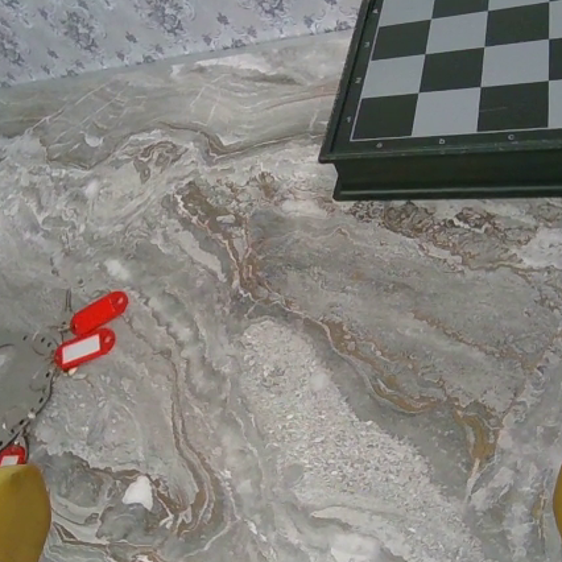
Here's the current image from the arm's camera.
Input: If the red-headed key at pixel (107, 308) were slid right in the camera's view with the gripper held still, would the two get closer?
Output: yes
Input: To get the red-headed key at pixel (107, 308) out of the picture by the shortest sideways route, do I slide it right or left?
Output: left
